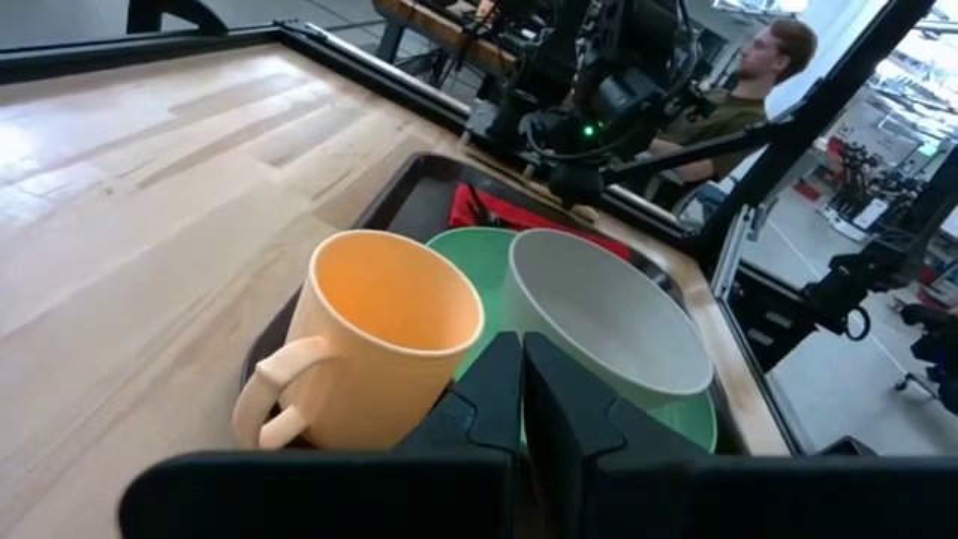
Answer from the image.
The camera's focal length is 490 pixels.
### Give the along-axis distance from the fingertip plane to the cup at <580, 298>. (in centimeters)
30.8 cm

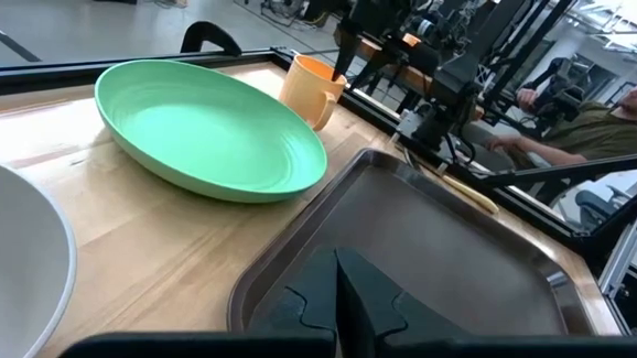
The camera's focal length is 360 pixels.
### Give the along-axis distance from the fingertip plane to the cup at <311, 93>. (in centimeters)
44.0 cm

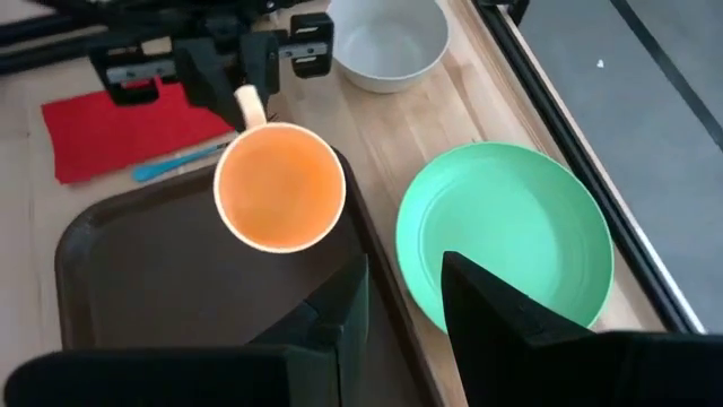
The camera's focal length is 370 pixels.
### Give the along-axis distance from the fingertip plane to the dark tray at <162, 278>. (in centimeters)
27.1 cm

